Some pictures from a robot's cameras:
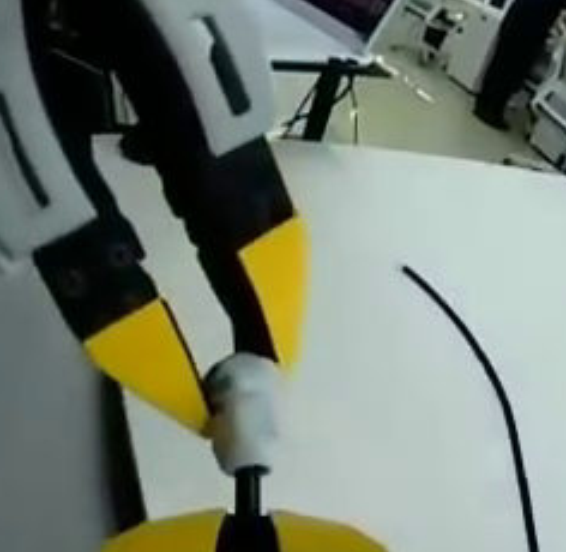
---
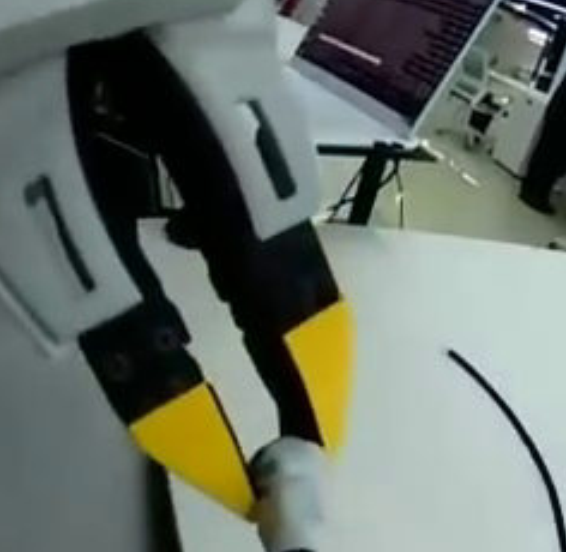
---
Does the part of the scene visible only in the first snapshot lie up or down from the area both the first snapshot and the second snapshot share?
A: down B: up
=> A: down
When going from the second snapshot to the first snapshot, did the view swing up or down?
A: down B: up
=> A: down
